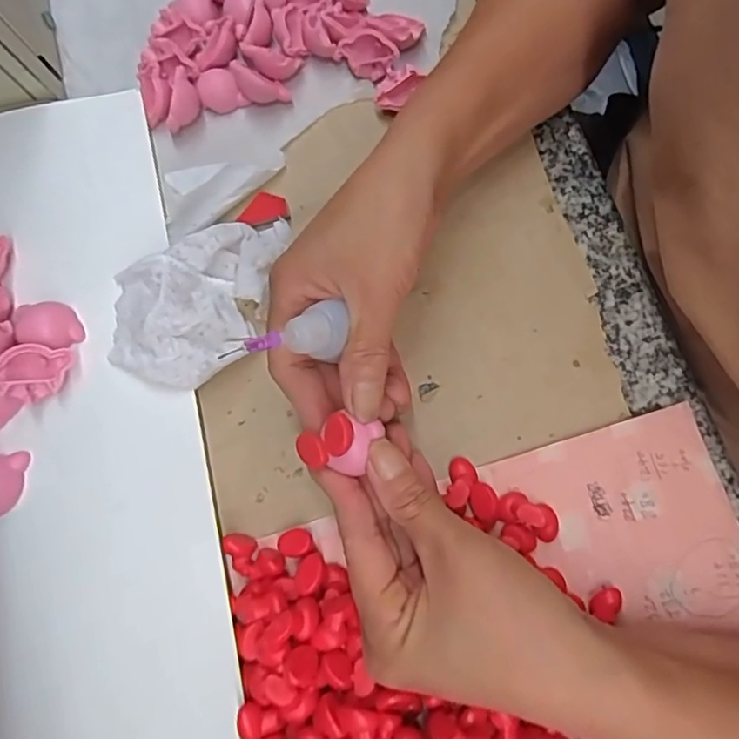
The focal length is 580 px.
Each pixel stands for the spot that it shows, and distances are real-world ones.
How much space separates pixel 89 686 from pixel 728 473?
1.086 ft

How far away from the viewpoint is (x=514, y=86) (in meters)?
0.280

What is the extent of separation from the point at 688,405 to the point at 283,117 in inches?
11.46

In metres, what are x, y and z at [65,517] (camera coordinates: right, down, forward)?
(-0.149, 0.070, 0.316)

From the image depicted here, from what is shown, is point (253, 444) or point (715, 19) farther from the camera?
point (253, 444)

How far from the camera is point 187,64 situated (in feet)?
1.136

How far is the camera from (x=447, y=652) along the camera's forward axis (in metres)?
0.223

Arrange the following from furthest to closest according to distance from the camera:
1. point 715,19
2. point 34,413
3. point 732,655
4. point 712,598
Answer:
point 34,413, point 712,598, point 732,655, point 715,19

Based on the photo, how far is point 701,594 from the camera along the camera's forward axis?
285 millimetres

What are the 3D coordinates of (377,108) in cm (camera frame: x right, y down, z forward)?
(0.5, -16.4, 34.2)

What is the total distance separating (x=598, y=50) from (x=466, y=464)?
0.247 meters

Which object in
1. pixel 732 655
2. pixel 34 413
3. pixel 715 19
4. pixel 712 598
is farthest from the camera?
pixel 34 413

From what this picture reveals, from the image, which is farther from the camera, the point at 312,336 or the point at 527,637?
the point at 312,336

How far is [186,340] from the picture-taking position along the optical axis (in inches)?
12.22

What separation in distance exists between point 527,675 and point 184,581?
0.183 meters

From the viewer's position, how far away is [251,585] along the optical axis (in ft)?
0.971

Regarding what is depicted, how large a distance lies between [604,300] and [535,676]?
190mm

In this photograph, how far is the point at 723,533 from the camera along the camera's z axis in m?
0.286

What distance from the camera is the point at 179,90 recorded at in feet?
1.115

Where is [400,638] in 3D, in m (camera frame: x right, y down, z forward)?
(0.013, 0.097, 0.229)

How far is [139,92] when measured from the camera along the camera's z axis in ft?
1.154

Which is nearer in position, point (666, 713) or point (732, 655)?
point (666, 713)

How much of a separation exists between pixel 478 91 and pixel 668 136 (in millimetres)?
93
